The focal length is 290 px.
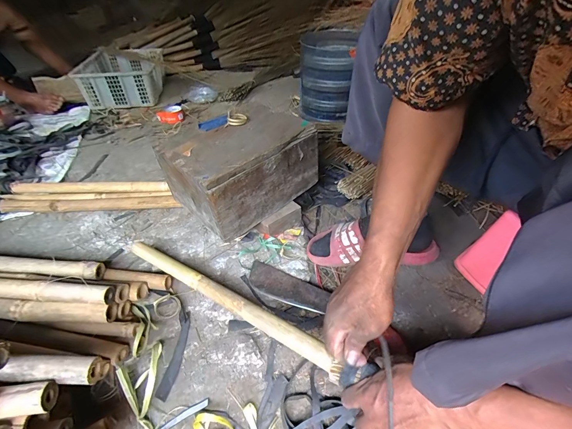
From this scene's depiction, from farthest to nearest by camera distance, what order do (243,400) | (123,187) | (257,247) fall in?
(123,187), (257,247), (243,400)

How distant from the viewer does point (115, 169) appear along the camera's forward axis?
0.912 metres

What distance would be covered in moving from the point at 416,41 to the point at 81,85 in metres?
1.302

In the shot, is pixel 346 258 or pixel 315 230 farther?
pixel 315 230

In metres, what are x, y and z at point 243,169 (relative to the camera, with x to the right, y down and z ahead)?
(-0.082, -0.087, 0.560)

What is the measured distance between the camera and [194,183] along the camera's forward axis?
1.770 ft

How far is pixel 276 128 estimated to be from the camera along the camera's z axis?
2.145 feet

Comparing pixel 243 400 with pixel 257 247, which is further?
pixel 257 247

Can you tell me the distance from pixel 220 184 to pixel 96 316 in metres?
0.299

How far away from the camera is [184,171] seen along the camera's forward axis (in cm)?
55.4

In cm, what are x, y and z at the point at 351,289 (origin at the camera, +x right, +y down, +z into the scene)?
(7.8, 8.9, 34.5)

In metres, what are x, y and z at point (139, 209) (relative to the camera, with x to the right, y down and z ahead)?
(-0.385, -0.014, 0.763)

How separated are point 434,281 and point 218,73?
1.609 meters

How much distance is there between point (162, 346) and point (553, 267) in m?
0.544

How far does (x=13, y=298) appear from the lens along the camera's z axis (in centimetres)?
48.2

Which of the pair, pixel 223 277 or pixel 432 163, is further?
pixel 223 277

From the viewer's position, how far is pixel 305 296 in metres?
0.571

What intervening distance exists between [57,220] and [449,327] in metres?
0.914

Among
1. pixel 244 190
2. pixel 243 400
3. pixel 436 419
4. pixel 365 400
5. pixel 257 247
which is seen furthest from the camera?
pixel 257 247

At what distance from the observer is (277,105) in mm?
1289

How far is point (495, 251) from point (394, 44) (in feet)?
1.391

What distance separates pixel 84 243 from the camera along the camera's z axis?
2.213 ft

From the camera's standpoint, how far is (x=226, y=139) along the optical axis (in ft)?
2.056
